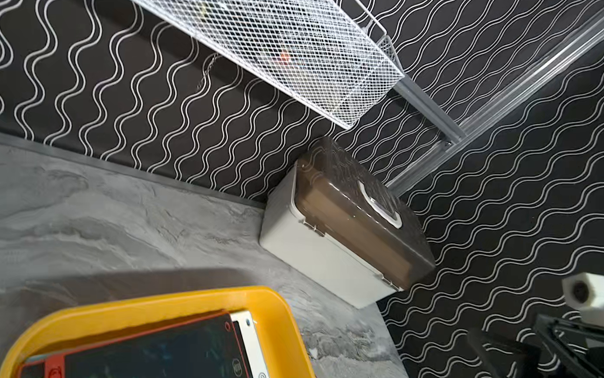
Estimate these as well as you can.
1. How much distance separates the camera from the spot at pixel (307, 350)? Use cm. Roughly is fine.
52
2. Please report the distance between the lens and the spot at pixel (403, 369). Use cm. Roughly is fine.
70
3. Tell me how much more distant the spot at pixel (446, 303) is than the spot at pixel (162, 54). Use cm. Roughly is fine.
31
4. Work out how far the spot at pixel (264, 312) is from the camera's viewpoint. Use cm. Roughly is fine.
46
